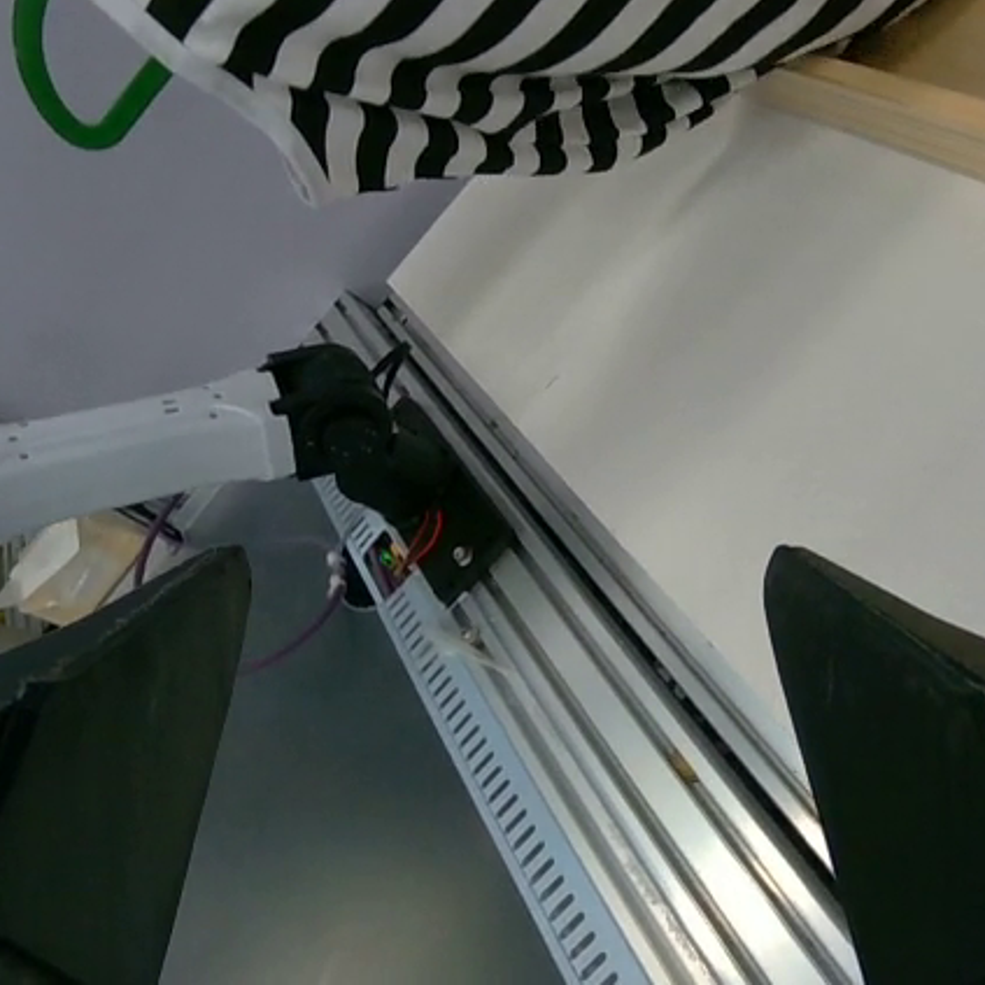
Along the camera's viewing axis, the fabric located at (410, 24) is 16.9 inches out.
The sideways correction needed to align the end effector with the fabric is 1.9 inches left.
